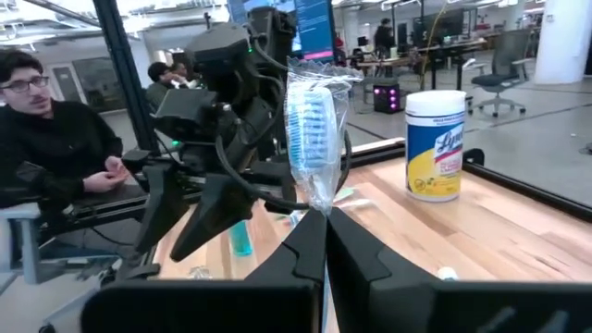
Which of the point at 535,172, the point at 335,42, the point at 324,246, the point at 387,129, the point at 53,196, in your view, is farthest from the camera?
the point at 387,129

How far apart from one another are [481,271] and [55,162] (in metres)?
1.574

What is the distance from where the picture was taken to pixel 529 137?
344.4 centimetres

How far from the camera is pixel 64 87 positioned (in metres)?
4.495

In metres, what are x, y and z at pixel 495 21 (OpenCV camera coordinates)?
(3.314, -2.449, 4.961)

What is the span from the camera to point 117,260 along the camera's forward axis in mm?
1365

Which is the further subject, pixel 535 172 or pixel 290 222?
pixel 535 172

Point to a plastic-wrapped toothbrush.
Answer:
(310, 129)

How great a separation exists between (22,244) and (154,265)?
116.4cm

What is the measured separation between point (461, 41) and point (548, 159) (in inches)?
119.74

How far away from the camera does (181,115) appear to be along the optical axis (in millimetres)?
255

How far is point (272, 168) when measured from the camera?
10.22 inches

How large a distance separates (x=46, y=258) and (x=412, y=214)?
4.936ft

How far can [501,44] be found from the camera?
4.369 metres

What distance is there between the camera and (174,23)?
460.9cm

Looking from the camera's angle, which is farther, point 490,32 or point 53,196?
point 490,32

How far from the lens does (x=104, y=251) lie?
4.140 feet

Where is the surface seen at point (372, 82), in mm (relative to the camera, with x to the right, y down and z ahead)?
(1439, -1629, 5689)
